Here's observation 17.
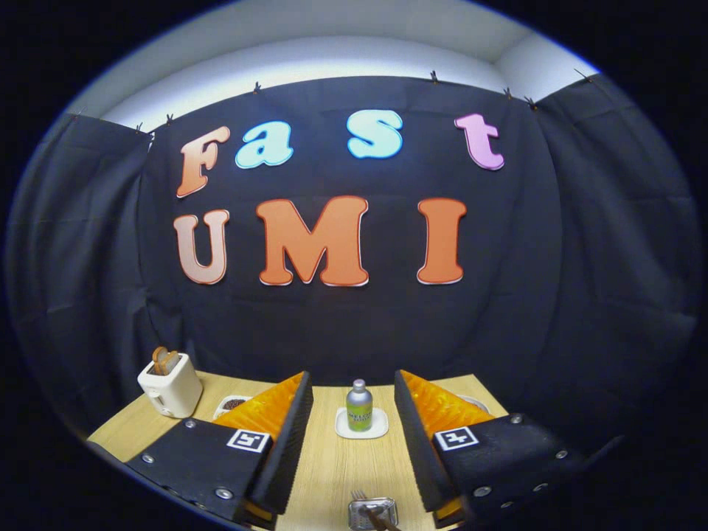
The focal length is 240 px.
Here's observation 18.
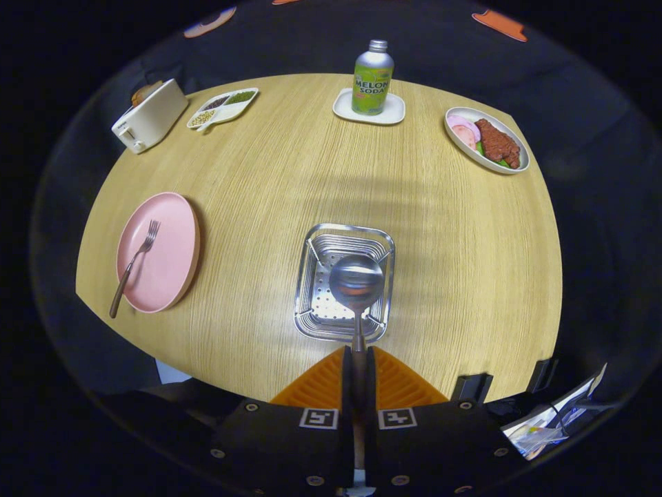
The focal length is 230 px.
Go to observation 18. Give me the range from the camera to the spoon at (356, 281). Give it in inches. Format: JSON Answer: {"value_in": 6.1}
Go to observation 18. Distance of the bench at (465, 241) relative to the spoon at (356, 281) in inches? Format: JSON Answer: {"value_in": 8.3}
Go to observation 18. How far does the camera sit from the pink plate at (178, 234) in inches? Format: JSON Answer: {"value_in": 11.8}
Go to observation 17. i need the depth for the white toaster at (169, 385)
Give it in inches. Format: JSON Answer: {"value_in": 16.0}
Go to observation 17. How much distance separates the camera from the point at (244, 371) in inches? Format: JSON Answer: {"value_in": 32.5}
